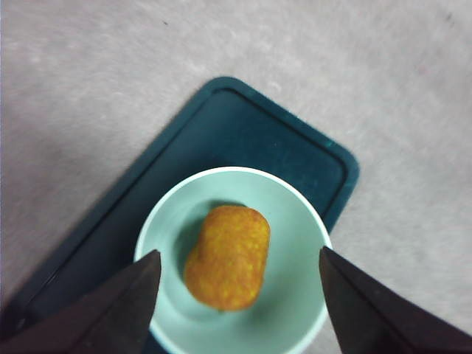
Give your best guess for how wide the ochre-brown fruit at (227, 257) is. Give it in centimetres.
5.1 cm
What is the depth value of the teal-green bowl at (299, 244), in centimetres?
23.6 cm
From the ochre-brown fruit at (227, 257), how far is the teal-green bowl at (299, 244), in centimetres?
5.6 cm
